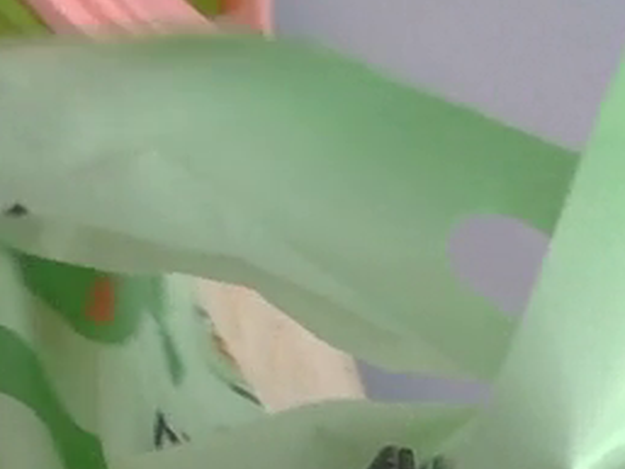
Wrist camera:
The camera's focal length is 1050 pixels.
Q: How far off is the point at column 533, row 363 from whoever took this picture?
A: around 11.5 centimeters
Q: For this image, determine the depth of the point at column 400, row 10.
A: around 89.4 centimeters
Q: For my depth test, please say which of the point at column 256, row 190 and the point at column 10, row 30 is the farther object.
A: the point at column 10, row 30
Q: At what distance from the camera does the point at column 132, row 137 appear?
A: around 16.3 centimeters
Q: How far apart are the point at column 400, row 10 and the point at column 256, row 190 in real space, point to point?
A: around 76.3 centimeters
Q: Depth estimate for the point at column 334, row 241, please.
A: around 15.3 centimeters
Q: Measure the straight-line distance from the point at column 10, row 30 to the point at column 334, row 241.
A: around 25.1 centimeters
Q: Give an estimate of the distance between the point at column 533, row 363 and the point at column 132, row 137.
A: around 7.5 centimeters
